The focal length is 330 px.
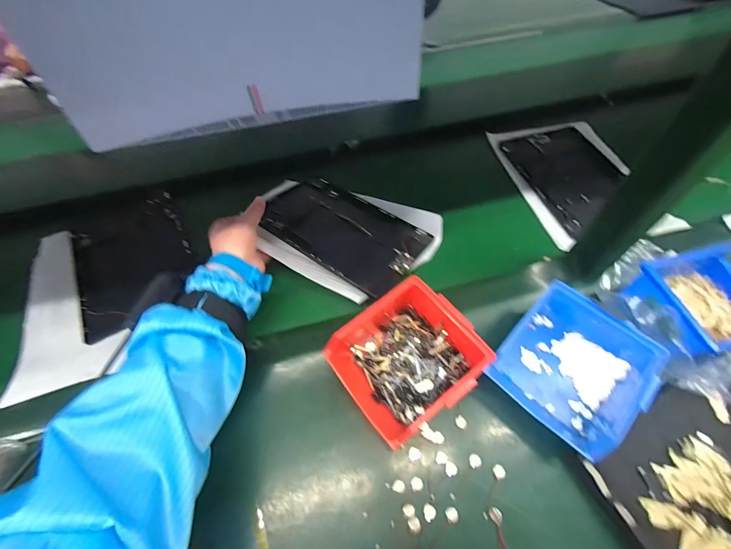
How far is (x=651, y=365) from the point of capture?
32.1 cm

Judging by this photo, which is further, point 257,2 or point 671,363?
point 257,2

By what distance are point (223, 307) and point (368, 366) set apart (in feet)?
0.559

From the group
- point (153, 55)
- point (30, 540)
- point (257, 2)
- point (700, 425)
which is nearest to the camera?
point (30, 540)

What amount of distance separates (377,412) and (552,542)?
0.189 m

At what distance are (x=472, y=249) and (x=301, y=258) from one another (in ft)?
0.881

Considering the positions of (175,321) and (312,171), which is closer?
(175,321)

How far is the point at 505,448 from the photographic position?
335 mm

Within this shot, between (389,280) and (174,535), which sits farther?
(389,280)

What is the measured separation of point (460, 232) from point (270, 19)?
0.554 meters

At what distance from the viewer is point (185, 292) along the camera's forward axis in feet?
1.109

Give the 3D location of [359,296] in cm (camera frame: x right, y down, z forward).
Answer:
(-0.7, 2.7, 40.5)

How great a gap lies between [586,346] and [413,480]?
25.0 cm

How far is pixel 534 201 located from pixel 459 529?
450mm

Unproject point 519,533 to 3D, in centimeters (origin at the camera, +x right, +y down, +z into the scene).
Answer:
(14.2, 23.9, 30.1)

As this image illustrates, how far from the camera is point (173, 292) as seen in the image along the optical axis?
13.39 inches

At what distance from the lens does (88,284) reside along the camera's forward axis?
0.470 m

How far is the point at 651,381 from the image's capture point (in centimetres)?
30.8

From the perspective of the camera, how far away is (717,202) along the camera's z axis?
48.7cm

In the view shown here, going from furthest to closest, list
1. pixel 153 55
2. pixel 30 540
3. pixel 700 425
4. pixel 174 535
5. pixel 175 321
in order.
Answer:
pixel 153 55 → pixel 700 425 → pixel 175 321 → pixel 174 535 → pixel 30 540

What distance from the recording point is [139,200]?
520 mm

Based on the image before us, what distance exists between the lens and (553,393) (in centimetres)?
36.3

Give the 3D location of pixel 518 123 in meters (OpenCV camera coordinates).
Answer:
(0.291, -0.286, 0.622)
